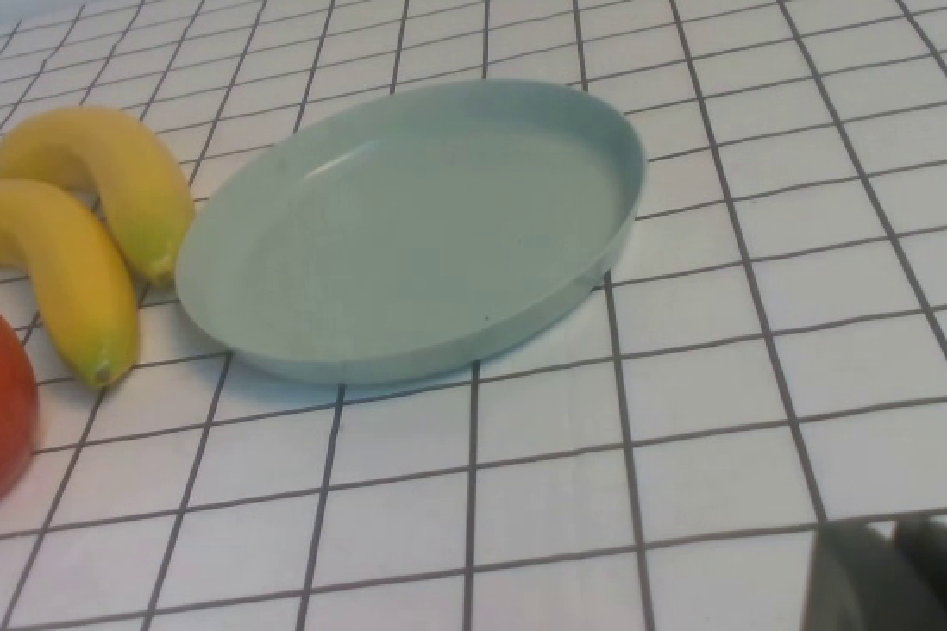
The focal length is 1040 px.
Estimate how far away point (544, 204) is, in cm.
43.2
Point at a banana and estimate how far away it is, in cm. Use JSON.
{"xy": [25, 223], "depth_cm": 42.6}
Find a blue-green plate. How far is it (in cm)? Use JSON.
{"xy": [413, 235], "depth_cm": 43.6}
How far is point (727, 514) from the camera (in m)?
0.297
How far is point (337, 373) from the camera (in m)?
0.362
